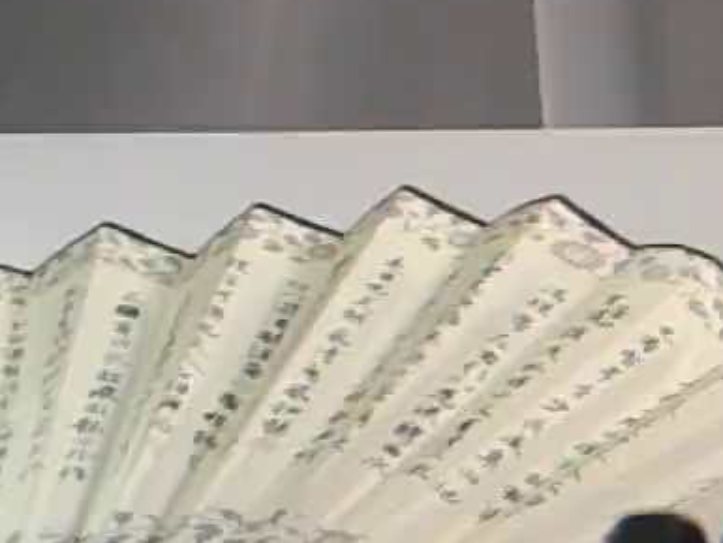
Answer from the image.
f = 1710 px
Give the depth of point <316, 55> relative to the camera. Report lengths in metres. 1.553 metres
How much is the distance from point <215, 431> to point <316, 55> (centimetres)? 105.1 centimetres
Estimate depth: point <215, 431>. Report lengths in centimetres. 53.0 centimetres
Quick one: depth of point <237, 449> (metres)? 0.518 metres
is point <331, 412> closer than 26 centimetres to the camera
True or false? false
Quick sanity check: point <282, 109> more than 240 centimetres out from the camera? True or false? false
